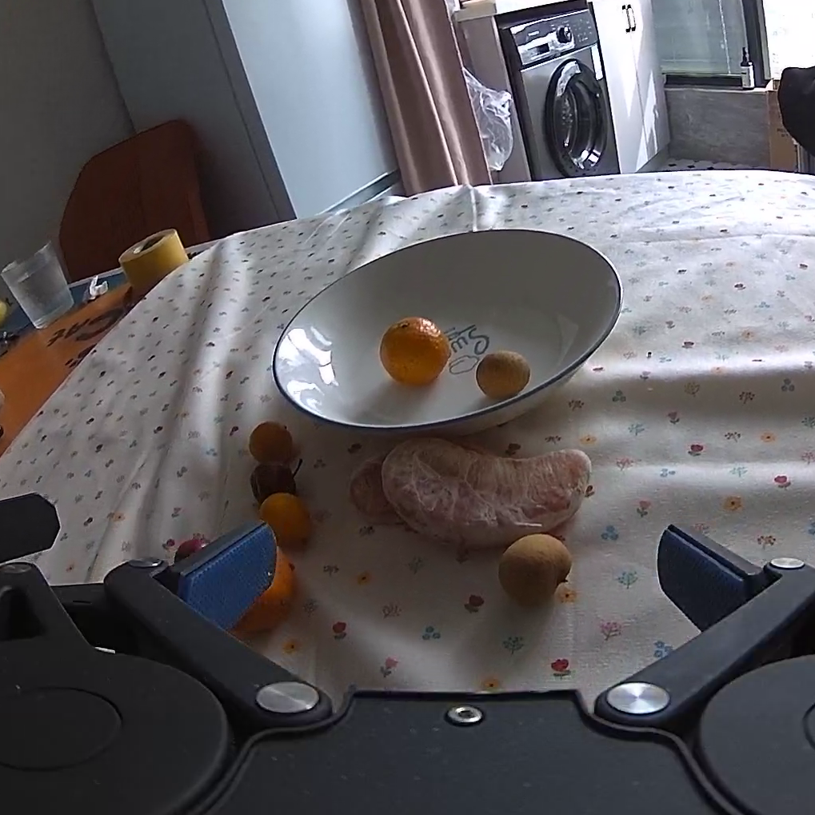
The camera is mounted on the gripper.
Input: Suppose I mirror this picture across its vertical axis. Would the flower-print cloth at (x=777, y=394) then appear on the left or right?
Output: Left.
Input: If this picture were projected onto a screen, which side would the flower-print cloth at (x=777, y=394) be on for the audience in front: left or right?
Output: Right.
